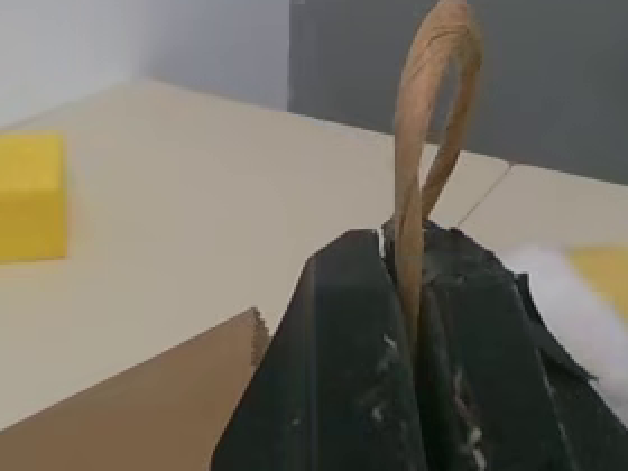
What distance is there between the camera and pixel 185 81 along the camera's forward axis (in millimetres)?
930

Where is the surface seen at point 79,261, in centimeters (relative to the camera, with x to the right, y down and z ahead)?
(-14.4, 1.6, 55.0)

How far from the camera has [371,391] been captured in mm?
64

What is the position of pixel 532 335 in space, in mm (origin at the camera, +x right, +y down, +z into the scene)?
(17, 8, 70)

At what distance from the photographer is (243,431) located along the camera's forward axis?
0.066 meters

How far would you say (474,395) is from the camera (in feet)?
0.210

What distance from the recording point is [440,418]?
65 millimetres

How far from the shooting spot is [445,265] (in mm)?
78

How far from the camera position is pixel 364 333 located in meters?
0.070

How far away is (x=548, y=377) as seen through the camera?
6.7cm

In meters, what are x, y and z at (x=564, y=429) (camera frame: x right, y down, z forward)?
(0.018, 0.014, 0.063)

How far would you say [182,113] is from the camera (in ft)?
2.607
